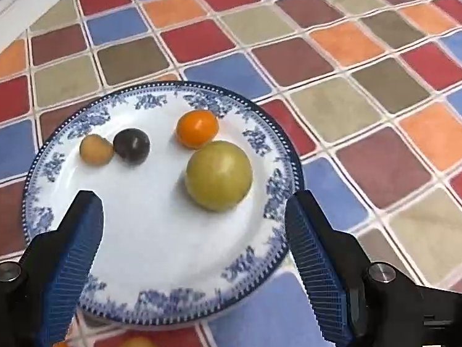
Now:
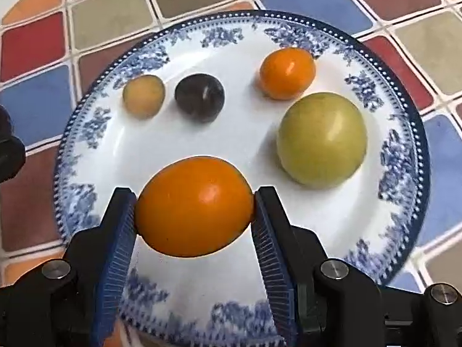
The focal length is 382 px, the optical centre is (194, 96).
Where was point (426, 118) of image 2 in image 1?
[307, 161]
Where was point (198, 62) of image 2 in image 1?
[132, 120]
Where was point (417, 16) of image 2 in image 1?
[311, 82]
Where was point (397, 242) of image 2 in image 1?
[276, 248]
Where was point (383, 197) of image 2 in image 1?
[267, 216]
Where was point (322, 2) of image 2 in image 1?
[232, 74]
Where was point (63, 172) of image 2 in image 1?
[29, 198]
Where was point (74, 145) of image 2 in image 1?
[37, 179]
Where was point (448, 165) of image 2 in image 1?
[325, 195]
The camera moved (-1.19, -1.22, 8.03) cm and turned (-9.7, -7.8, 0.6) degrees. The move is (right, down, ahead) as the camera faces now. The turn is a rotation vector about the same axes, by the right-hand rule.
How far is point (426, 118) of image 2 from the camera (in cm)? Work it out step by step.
Match in image 1: (307, 161)
Lens distortion: too large to triangulate
Depth ≈ 20.6 cm
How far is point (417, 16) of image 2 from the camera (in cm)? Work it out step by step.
Match in image 1: (311, 82)
Lens distortion: too large to triangulate
Depth ≈ 25.5 cm
